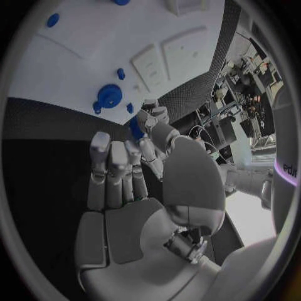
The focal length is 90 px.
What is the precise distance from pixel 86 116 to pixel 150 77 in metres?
0.20

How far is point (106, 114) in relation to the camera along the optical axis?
24.1cm

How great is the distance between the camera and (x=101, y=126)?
0.28 meters

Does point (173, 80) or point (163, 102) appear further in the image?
point (163, 102)

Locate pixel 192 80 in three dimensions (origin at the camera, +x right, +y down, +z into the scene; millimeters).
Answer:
(162, -201, 242)

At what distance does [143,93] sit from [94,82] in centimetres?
14.0

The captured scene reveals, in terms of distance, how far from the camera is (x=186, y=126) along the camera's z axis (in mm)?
1239

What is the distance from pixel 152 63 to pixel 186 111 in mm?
448

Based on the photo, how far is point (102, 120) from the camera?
259 millimetres

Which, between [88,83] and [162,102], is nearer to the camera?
[88,83]

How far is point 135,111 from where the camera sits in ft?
0.97

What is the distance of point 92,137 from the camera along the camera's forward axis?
12.09 inches

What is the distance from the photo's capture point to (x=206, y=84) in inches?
11.18

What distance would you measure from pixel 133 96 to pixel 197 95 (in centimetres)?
33.7

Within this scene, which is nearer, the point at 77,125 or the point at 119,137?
the point at 77,125

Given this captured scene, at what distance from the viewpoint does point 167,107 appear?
0.37 metres

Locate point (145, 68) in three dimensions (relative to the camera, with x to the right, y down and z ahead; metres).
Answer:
(-0.005, -0.139, 0.148)
